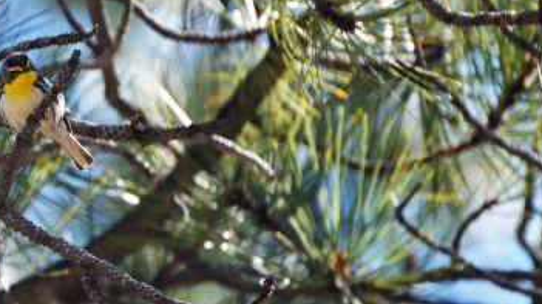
how wide is the bird near [30, 97], more than 0.097 m?
Answer:
no
What's the z-distance of the bird near [30, 97] from the camera? Roughly is fine. Tell me briefly.
Answer:
Roughly 1.8 m from the viewpoint.
